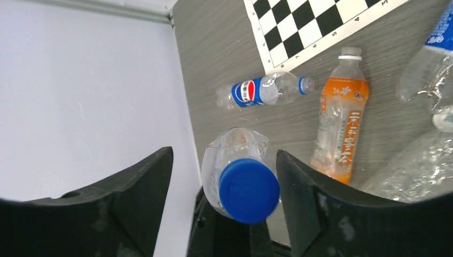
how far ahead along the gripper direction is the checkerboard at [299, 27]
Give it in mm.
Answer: Approx. 326mm.
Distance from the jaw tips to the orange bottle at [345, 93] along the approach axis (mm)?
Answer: Approx. 154mm.
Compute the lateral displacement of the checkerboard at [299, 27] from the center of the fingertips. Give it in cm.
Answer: Probably 13.2cm to the right.
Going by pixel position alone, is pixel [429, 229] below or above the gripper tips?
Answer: In the image, pixel [429, 229] is below the gripper tips.
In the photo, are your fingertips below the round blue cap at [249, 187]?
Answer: No.
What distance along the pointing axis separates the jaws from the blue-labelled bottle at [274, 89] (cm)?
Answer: 23.6cm in the pointing direction.
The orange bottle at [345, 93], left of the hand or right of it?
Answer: I'm going with right.
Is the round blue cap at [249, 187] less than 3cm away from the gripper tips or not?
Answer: No
